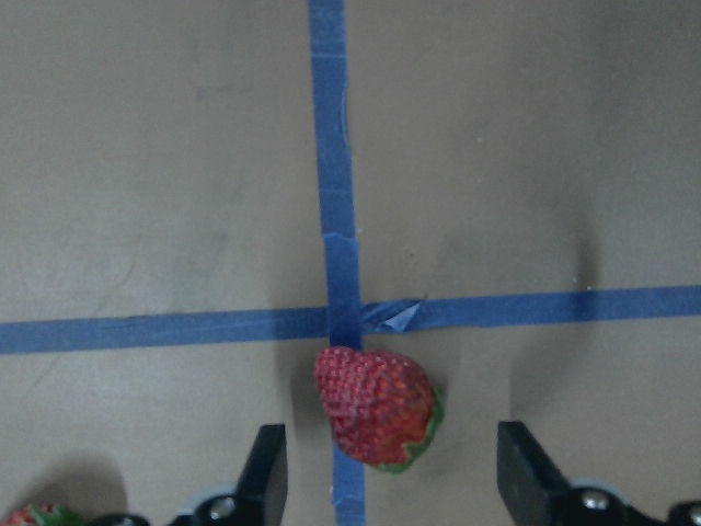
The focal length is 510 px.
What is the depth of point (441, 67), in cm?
14.4
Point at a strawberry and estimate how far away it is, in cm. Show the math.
Location: (383, 408)
Endpoints: (323, 405), (441, 416)
Size in the image = sqrt((441 - 323)**2 + (416 - 405)**2) = 119 px
Actual size ~ 3.3 cm
Depth = focal length * actual size / size in the image = 510 * 3.3 / 119 = 14.1 cm
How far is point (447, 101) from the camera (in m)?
0.145
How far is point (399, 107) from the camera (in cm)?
14.5
